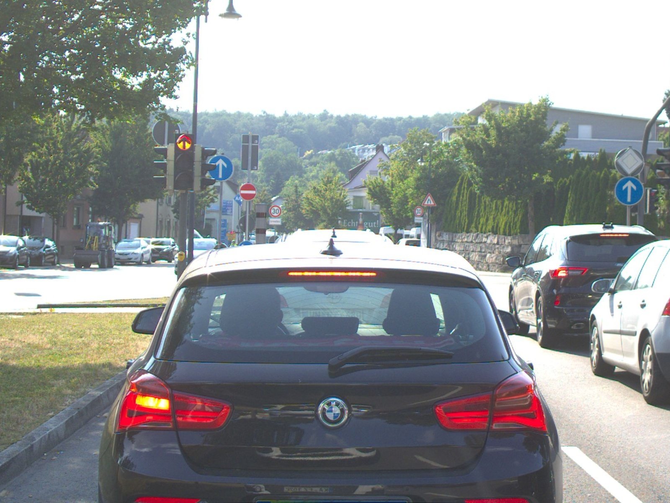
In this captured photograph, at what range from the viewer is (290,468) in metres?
4.80

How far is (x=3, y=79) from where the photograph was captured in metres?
15.6

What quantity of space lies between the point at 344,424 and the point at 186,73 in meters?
12.6

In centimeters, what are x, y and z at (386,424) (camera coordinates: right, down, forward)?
(18, 59, 491)

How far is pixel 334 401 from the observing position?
4892 mm

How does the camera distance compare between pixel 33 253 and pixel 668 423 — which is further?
pixel 33 253

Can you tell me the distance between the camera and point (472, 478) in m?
4.83

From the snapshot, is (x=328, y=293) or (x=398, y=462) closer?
(x=398, y=462)

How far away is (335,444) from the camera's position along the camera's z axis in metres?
4.93

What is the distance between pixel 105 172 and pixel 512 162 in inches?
1049

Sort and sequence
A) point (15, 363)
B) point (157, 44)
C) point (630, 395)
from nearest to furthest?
point (630, 395) < point (15, 363) < point (157, 44)

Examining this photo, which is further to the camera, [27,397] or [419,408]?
[27,397]

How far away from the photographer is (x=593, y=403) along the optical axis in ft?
42.3

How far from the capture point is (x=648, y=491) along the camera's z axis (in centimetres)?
848

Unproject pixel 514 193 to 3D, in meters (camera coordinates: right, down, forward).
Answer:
(7.71, -2.47, 61.61)

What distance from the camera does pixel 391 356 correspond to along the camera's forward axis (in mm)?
5292

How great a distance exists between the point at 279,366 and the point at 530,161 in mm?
57166

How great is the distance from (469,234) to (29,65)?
6361 cm

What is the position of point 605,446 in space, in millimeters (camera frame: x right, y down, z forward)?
(1932, 1381, 10263)

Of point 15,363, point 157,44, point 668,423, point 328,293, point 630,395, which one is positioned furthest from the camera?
point 157,44

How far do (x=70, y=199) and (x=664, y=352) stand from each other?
66.5 m

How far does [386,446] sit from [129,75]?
14.4 meters

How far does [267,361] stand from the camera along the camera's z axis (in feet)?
16.4
